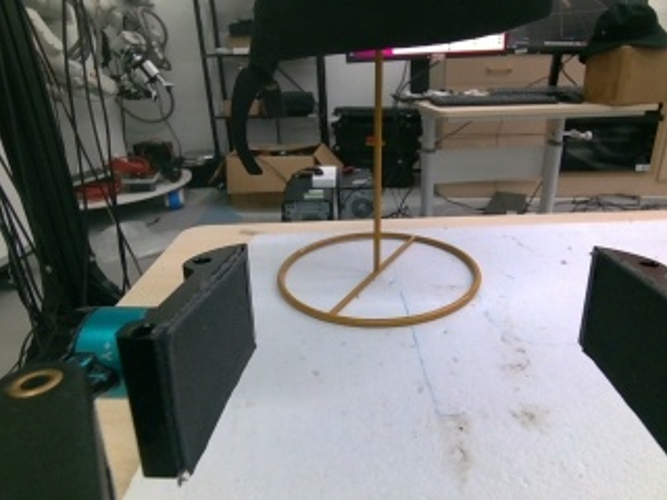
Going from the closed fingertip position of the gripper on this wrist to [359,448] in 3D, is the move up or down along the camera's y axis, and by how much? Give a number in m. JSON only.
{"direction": "down", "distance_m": 0.082}

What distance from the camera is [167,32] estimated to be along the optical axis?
9.877 ft

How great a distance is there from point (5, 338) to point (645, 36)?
2.231 metres

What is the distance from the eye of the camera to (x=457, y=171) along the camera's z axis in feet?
6.265

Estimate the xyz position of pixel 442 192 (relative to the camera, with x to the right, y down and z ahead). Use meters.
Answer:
(0.682, -0.355, 2.760)

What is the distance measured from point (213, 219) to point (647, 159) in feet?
8.402

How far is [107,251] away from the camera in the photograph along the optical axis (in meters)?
2.166

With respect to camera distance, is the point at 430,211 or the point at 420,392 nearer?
the point at 420,392

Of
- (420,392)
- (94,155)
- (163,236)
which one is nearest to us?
(420,392)

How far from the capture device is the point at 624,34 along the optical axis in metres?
1.381

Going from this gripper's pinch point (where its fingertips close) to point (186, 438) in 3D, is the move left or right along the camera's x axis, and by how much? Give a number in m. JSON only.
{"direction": "left", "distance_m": 0.043}

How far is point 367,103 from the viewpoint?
10.009 ft

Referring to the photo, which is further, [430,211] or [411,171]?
[411,171]

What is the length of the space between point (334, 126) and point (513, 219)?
2.500 metres

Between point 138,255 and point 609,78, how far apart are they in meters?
1.981

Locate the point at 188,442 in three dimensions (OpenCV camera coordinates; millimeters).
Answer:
(-23, 31, 75)

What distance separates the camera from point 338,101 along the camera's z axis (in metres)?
3.082

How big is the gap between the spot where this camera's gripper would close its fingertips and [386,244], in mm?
306

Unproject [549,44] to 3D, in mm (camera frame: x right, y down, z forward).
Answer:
(855, -814, 1715)

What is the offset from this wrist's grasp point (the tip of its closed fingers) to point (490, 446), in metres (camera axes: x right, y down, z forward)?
(0.051, 0.081, 0.085)

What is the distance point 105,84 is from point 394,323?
255.0cm

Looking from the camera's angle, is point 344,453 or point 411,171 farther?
point 411,171

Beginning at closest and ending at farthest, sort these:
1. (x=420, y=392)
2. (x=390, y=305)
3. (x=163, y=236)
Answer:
(x=420, y=392) → (x=390, y=305) → (x=163, y=236)

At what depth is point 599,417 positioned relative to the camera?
206 mm

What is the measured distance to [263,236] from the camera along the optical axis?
47.1 centimetres

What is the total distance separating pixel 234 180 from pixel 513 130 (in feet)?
5.316

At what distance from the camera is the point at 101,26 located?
2681 millimetres
